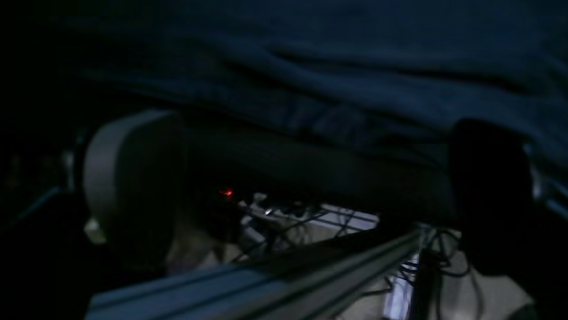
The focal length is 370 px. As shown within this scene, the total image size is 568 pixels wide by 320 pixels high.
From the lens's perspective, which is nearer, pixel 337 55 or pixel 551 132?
pixel 551 132

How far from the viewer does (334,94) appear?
9.03 inches

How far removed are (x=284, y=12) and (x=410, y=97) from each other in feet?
0.36

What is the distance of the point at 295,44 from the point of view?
0.817 feet

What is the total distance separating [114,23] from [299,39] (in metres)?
0.19

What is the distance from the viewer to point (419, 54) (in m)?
0.21

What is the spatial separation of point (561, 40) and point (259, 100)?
177 millimetres

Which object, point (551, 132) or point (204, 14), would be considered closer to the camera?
point (551, 132)

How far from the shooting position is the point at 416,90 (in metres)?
0.20

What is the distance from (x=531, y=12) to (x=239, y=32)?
18.7 centimetres

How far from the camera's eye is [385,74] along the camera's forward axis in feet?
0.71

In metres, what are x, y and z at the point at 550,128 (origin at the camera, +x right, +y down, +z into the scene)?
(0.131, -0.016, 0.169)

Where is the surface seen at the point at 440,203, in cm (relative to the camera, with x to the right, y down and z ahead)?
(8.7, 2.4, 19.5)

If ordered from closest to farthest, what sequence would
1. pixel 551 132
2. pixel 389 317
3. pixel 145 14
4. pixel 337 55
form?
pixel 551 132 < pixel 337 55 < pixel 145 14 < pixel 389 317

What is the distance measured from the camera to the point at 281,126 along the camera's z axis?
0.24 m

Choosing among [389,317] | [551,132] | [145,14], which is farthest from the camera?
[389,317]

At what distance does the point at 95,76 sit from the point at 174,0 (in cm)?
10.4

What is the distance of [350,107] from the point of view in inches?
8.77

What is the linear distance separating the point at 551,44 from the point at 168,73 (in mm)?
262

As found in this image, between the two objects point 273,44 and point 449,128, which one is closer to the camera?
point 449,128

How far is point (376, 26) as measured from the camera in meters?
0.22

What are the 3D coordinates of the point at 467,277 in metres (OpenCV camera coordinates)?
(0.440, 0.280, 0.830)

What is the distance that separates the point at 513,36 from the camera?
0.18 m
